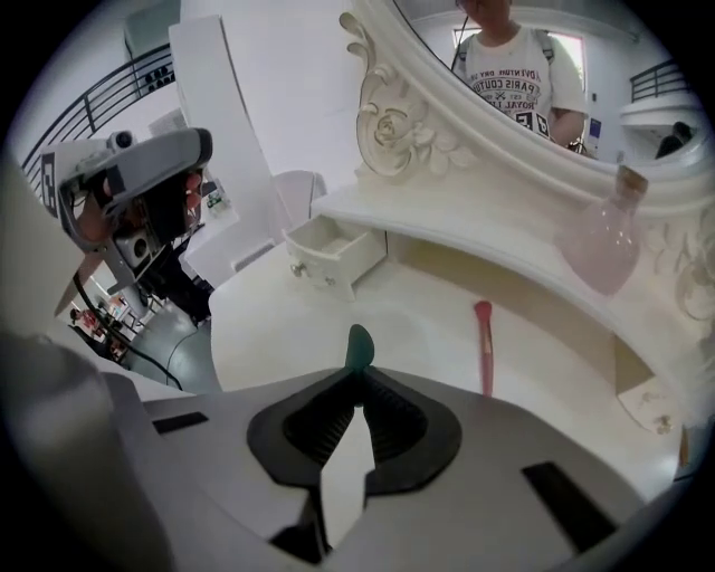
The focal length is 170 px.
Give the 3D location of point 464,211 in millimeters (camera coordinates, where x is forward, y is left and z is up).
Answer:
(185, -133, 93)

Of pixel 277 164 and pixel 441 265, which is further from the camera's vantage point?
pixel 277 164

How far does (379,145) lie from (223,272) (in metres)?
1.005

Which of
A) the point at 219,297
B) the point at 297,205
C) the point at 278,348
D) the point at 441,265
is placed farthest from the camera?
the point at 297,205

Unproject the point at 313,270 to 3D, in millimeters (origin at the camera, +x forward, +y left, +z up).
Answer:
(238, 67, 20)

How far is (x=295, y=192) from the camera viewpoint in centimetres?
58.4

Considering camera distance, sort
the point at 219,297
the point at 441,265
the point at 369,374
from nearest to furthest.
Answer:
the point at 369,374 → the point at 441,265 → the point at 219,297

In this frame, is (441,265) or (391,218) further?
(441,265)

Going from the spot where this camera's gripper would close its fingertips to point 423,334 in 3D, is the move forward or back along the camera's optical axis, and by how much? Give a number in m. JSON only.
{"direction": "forward", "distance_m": 0.080}

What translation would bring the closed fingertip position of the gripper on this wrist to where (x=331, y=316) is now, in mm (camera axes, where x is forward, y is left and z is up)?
(124, 32, 8)

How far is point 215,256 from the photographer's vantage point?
752 mm

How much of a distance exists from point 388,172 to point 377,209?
4.61 inches

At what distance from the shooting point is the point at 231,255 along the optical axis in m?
0.807

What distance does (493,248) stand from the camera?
13.1cm

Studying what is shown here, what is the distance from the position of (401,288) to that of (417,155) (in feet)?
0.697

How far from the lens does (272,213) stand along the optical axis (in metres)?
0.815

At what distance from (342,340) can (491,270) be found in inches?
9.65

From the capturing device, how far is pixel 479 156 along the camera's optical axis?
0.526 ft

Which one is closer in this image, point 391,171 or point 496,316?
point 496,316

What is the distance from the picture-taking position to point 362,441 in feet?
0.406

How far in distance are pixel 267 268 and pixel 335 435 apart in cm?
35.5

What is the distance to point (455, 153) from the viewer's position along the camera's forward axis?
18.1 cm

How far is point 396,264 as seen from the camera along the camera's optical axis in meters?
0.275

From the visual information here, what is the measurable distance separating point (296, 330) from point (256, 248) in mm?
864

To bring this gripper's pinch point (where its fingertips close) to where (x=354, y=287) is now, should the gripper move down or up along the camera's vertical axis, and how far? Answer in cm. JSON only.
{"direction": "up", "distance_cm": 4.8}

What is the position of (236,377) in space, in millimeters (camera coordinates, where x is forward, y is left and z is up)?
(189, 174, -131)

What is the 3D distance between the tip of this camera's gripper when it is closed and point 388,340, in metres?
0.094
